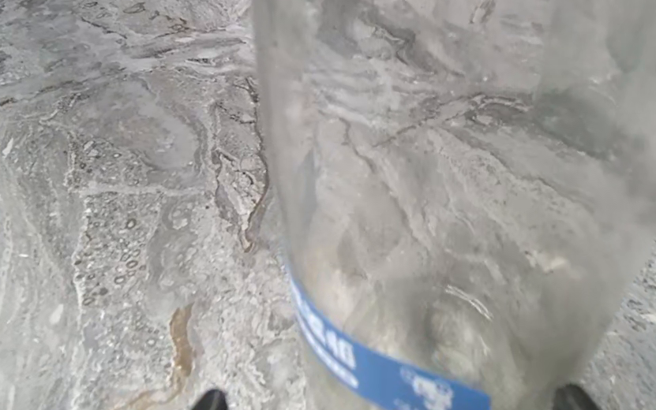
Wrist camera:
So how far away from us is point column 273, row 251 in this picture (cm)? Just the number. -> 22.5
Find the depth of point column 111, row 355. (Unit: cm) Just the number. -> 20.1
What is the direct line distance between point column 159, row 41 and point column 218, row 147 (cm)? Just the number. -> 11.1
